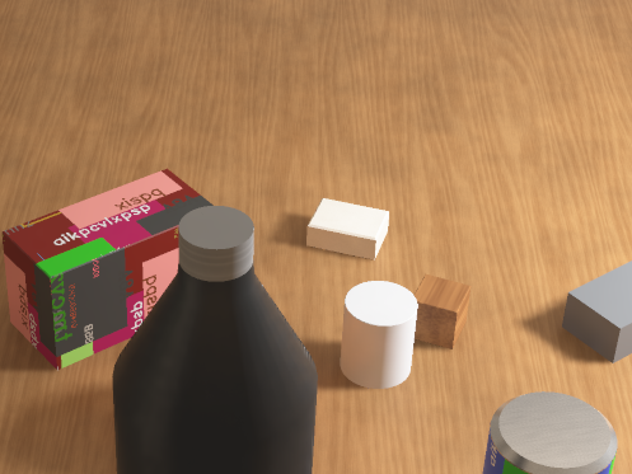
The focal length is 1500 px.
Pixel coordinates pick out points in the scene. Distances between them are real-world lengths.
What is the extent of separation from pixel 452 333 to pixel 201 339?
44.1 centimetres

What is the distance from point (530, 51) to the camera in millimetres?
1373

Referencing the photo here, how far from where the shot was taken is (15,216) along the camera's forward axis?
3.698 ft

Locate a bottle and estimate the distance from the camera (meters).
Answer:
(214, 413), 0.602 meters

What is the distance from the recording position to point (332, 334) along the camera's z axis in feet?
3.38

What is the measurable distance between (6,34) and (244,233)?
82.8cm

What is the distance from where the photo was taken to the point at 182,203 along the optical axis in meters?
1.01

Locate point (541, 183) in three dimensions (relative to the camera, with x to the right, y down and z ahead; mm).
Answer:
(178, -42, 1196)

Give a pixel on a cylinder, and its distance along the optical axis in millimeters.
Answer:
(378,334), 960 millimeters

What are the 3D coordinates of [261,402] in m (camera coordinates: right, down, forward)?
(-0.022, 0.067, 0.607)

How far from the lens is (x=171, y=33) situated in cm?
137.2

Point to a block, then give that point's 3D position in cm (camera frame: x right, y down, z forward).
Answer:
(347, 229), at (2.3, -0.6, 109.8)

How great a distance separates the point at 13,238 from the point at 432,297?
0.28 m

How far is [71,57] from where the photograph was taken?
132.8cm

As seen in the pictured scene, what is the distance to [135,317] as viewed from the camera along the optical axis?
100.9 cm

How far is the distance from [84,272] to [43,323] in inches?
1.92

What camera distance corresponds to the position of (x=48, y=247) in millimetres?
967
